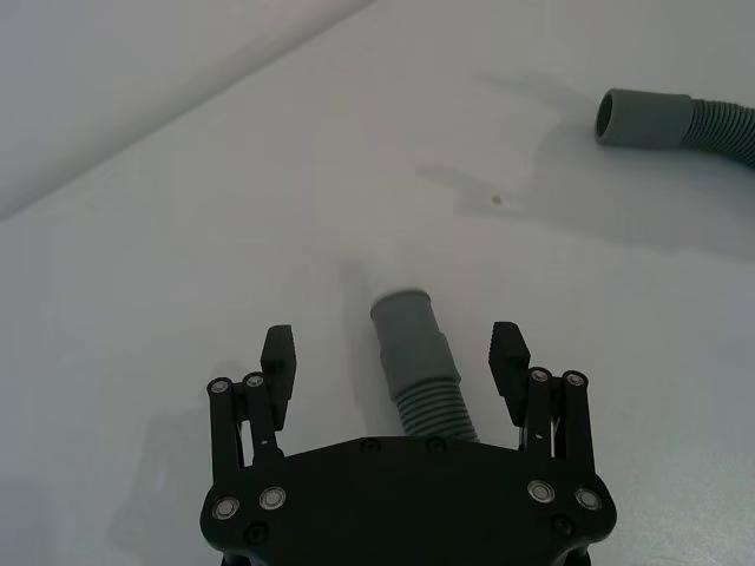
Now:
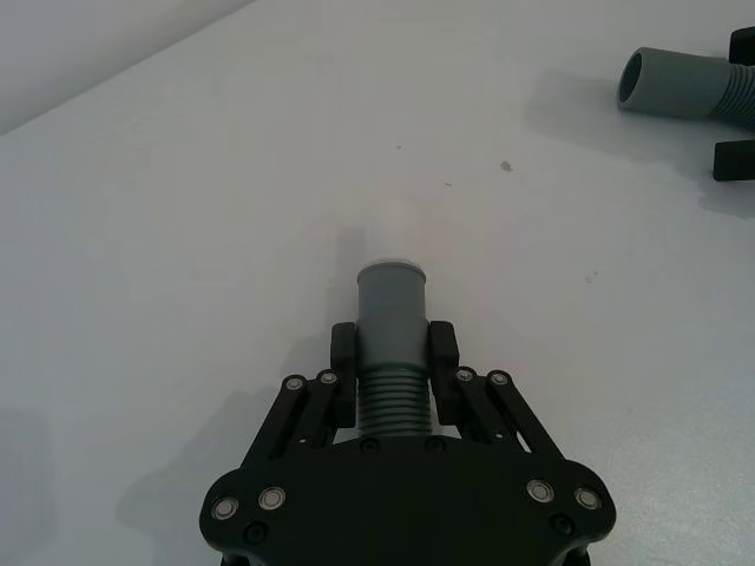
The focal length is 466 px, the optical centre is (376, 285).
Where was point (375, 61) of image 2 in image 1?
[372, 118]
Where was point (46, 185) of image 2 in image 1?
[86, 246]
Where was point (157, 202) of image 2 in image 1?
[183, 255]
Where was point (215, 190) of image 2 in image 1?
[234, 241]
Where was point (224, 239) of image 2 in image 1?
[244, 285]
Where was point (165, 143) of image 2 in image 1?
[188, 203]
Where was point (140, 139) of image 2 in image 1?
[167, 201]
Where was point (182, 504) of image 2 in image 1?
hidden
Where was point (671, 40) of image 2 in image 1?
[639, 81]
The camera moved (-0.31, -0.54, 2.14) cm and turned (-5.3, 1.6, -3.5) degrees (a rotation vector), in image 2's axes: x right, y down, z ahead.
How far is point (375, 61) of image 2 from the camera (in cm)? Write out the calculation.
In image 1: (372, 118)
Lens distortion: small
Without the rotation = (372, 118) rotated by (5.3, -1.6, 3.5) degrees = (371, 67)
Disparity in y = 67 - 61 = 6 px, too small to triangulate
Depth by eye ≈ 28.6 cm
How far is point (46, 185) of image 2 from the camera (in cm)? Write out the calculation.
In image 1: (86, 246)
Lens distortion: small
Without the rotation = (86, 246) rotated by (5.3, -1.6, 3.5) degrees = (68, 182)
Disparity in x = 68 - 46 = 22 px
Pixels from centre = 68 - 376 = -308 px
Depth = (focal length · move right - pixels from centre · move ahead) / disparity = (466 · (-0.31) - (-308) · 2.14) / 22 = (-144.46 - (-659.12)) / 22 = 514.66 / 22 = 23.4 cm
